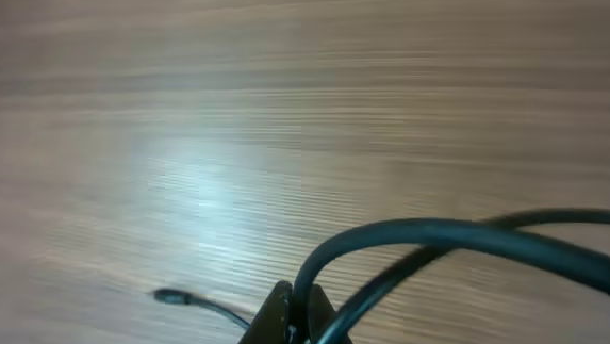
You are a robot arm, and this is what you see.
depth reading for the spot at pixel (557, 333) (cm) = 15.5
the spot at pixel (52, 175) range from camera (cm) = 24.5
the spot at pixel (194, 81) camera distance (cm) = 24.3
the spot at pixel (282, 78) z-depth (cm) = 22.8
